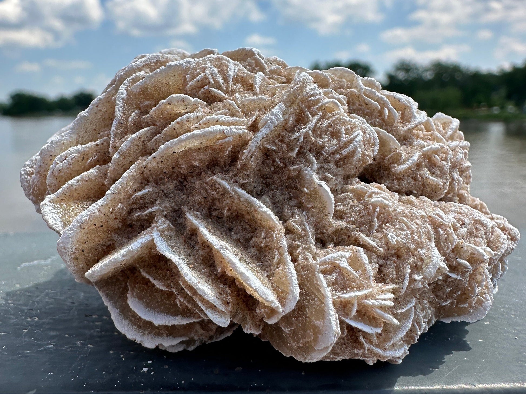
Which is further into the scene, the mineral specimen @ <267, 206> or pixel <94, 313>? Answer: pixel <94, 313>
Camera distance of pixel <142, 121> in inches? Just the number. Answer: 5.2
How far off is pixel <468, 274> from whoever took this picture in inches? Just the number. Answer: 5.2
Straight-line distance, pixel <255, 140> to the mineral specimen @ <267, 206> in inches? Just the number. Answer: 0.5
